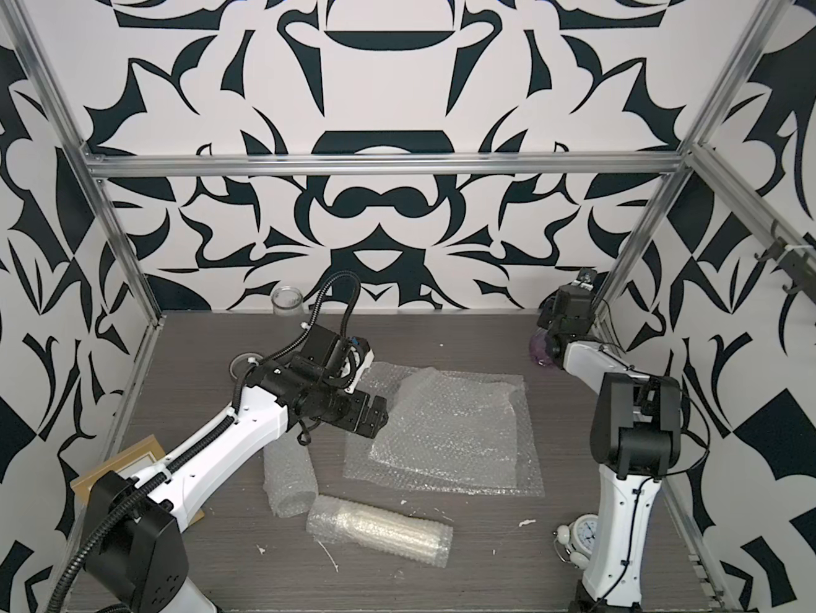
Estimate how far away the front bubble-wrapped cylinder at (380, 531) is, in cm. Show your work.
Endpoints: (375, 554), (385, 508)
Real size ≈ 8.0 cm
Size in the image = √((385 − 375)² + (554 − 508)²) = 47 px
Focal length ≈ 470 px
Depth = focal length × real size / size in the image = 470 × 8.0 / 47 = 80.0 cm
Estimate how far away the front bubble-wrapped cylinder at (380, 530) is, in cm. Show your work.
Endpoints: (307, 515), (452, 546)
Real size ≈ 25.7 cm
Size in the image = √((452 − 307)² + (546 − 515)²) = 148 px
Depth = focal length × real size / size in the image = 470 × 25.7 / 148 = 81.6 cm
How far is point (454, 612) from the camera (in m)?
0.802
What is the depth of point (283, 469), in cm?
86.0
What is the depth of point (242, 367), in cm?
111.1
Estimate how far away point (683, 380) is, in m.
0.960
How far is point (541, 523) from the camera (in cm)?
88.3
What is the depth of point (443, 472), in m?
0.940
